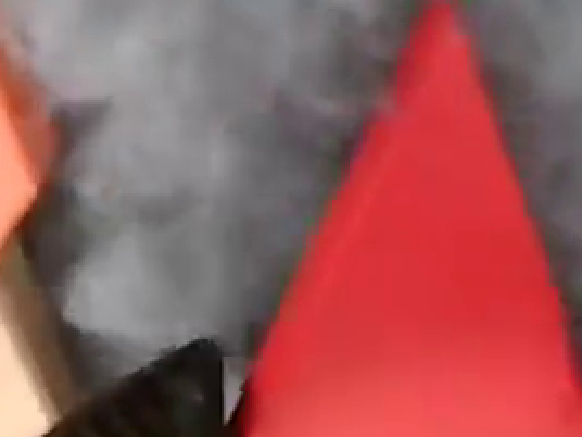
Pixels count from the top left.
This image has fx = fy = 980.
> in the picture how much farther away the spot at pixel x=226, y=285 is than the spot at pixel x=198, y=3
2.1 centimeters.
> How far is the spot at pixel x=517, y=238 to the red triangle located at x=422, y=327?
1.4 centimeters.
> What distance is the red triangle located at x=422, y=327 from the camera at?
(A) 48.1 centimeters (B) 102.8 centimeters (C) 10.5 centimeters (D) 22.5 centimeters
C
